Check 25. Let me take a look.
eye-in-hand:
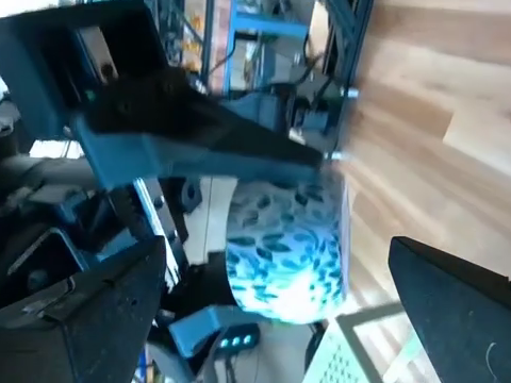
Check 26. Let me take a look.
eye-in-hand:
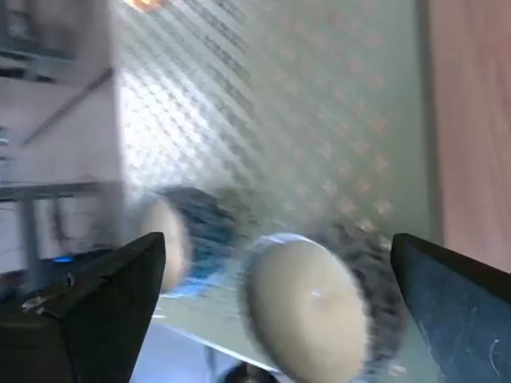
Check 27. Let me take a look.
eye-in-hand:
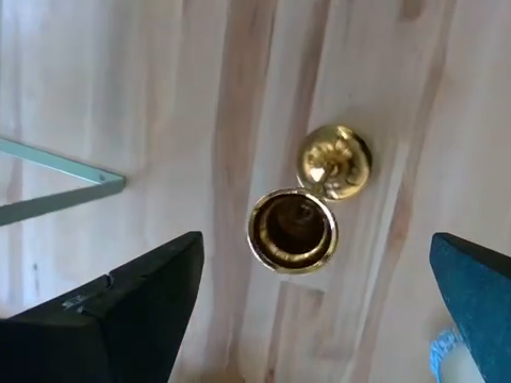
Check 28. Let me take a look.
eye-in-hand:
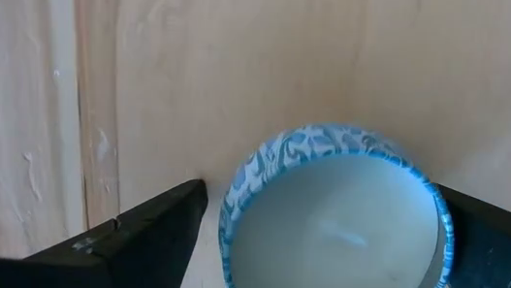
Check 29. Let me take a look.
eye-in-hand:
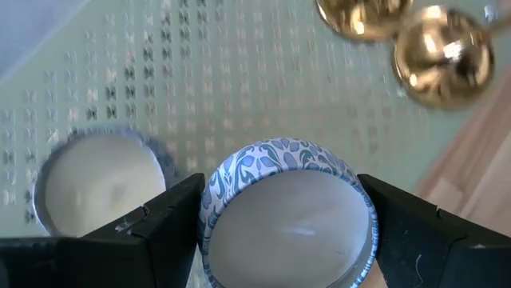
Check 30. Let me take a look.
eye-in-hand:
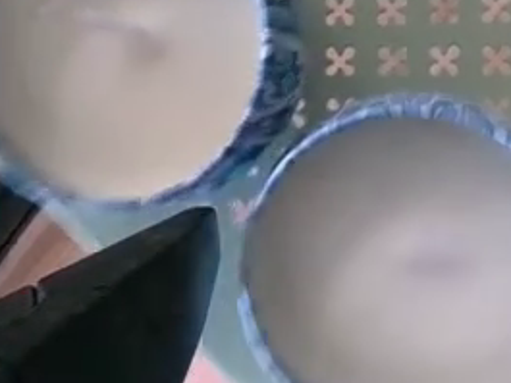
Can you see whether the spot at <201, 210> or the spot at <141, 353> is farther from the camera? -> the spot at <201, 210>
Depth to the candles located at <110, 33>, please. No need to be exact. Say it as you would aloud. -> one hundred twelve millimetres
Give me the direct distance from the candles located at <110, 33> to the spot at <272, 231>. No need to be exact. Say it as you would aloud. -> forty-four millimetres
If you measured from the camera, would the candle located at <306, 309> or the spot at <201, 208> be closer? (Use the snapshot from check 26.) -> the candle located at <306, 309>
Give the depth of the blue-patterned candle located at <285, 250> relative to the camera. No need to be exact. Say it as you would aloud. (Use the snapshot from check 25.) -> one hundred nine millimetres
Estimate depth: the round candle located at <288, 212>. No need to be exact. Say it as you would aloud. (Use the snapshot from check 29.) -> eighty-five millimetres
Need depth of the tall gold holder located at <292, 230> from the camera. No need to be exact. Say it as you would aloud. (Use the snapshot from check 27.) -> one hundred thirty-one millimetres
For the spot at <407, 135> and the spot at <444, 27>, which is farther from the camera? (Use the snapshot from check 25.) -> the spot at <407, 135>
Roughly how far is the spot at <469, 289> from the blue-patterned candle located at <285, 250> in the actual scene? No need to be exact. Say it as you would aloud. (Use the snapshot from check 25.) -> fifty-two millimetres
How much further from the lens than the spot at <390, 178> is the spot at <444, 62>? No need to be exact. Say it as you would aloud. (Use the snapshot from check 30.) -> twenty-five millimetres
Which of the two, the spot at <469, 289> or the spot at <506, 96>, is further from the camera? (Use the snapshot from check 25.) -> the spot at <506, 96>
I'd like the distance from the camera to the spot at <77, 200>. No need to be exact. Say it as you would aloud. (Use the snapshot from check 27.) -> three hundred nine millimetres
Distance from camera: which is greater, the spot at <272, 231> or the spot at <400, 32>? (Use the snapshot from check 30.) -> the spot at <400, 32>
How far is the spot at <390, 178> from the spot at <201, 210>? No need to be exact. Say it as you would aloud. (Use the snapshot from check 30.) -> thirty-three millimetres
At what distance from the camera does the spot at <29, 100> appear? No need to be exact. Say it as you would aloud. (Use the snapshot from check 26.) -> three thousand seven hundred eighty-five millimetres
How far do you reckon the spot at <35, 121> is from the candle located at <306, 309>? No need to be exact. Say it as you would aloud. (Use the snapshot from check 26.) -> four thousand three hundred sixty-eight millimetres
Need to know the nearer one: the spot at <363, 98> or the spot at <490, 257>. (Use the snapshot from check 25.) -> the spot at <490, 257>
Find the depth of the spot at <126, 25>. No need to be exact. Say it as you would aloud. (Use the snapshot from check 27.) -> three hundred thirty-seven millimetres
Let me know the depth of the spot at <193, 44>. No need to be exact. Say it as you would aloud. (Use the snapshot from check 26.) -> two hundred nine millimetres
